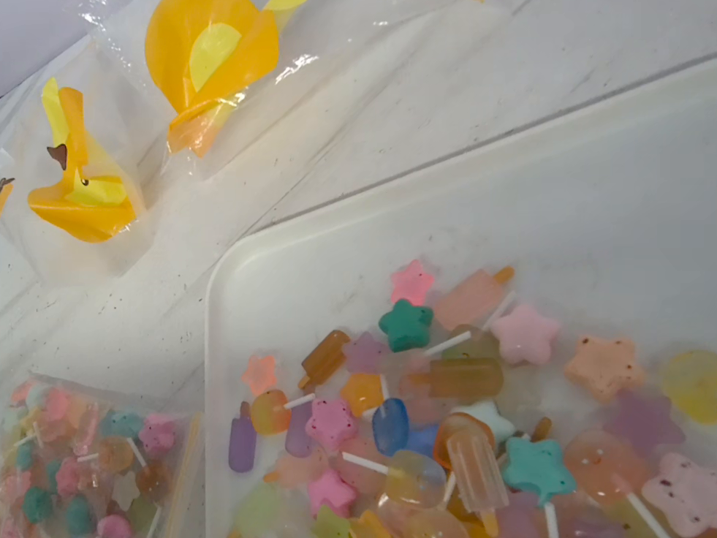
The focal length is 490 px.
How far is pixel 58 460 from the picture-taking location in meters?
0.29

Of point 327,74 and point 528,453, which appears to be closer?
point 528,453

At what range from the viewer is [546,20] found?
0.28m

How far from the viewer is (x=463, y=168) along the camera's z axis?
0.26 meters

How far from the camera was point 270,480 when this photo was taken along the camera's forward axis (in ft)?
0.80

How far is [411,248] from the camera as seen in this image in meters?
0.26

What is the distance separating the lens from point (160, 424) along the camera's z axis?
0.925 ft

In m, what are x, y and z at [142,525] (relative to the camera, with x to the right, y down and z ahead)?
(-0.126, 0.142, 0.260)

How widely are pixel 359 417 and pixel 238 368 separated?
0.262ft

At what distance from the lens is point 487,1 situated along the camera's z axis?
0.968 feet

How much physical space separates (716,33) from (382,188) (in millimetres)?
134

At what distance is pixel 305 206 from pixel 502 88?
109mm

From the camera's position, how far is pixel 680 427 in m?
0.20

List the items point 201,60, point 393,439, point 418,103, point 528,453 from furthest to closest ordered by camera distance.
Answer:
point 201,60 > point 418,103 > point 393,439 > point 528,453

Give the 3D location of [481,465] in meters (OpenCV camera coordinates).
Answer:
(0.042, 0.067, 0.192)

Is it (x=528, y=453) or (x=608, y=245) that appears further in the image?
(x=608, y=245)

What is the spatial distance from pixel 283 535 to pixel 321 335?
0.10 m

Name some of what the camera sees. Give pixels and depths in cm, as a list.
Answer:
- white tray (598, 162): 24.3 cm
